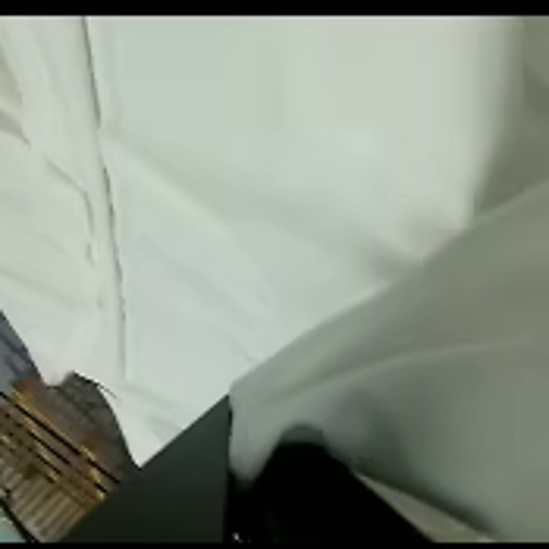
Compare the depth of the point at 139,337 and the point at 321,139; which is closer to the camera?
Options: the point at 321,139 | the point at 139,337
the point at 321,139

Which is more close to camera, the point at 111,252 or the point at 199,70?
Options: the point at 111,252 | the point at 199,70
the point at 199,70

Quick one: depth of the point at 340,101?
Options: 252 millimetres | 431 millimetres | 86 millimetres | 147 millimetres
252 millimetres

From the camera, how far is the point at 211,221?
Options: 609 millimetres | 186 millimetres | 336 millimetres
336 millimetres

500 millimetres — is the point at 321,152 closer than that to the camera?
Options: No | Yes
Yes

